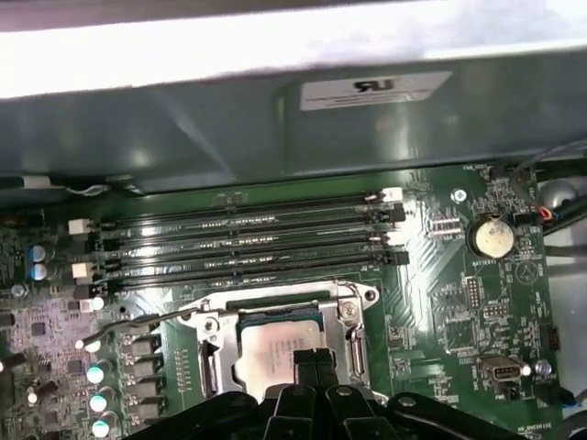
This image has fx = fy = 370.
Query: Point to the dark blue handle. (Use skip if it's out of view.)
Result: skip
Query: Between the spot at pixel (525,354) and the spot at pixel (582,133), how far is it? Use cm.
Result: 11.4 cm.
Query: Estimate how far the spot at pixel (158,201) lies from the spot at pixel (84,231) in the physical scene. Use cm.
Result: 3.6 cm.
